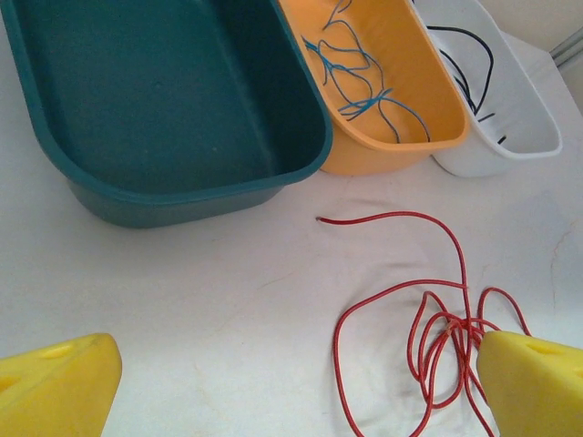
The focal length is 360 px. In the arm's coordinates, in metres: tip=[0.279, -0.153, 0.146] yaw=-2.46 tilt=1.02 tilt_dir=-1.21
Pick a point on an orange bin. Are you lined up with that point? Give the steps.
Orange bin: pixel (392, 32)
Spot straight below the gripper: (188, 381)
Offset right in the image: about 0.154 m
Offset up in the image: about 0.333 m
Image right, in the arm's axes = (cos(yaw), sin(yaw)) = (cos(-2.46), sin(-2.46)) = (-0.777, -0.630)
Image up, in the arm's axes = (-sin(yaw), cos(yaw)) = (0.630, -0.777)
Move = offset right * image right + offset up * image up = 0.154 * (-0.777, -0.630) + 0.333 * (0.630, -0.777) = (0.090, -0.356) m
Target = tip + move = (0.279, -0.153) + (0.090, -0.356) = (0.369, -0.509) m
Distance to move = sqrt(0.090^2 + (-0.356)^2) = 0.367 m
Lined up (within 0.02 m)? 0.367 >= 0.02, so no
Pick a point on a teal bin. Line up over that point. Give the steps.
Teal bin: pixel (177, 111)
Spot straight below the gripper: (188, 381)
Offset right in the image: about -0.034 m
Offset up in the image: about 0.178 m
Image right, in the arm's axes = (cos(yaw), sin(yaw)) = (cos(-2.46), sin(-2.46)) = (-0.777, -0.630)
Image up, in the arm's axes = (-sin(yaw), cos(yaw)) = (0.630, -0.777)
Move = offset right * image right + offset up * image up = -0.034 * (-0.777, -0.630) + 0.178 * (0.630, -0.777) = (0.139, -0.117) m
Target = tip + move = (0.279, -0.153) + (0.139, -0.117) = (0.418, -0.270) m
Distance to move = sqrt(0.139^2 + (-0.117)^2) = 0.182 m
Already lined up (within 0.02 m)? 0.182 >= 0.02, so no
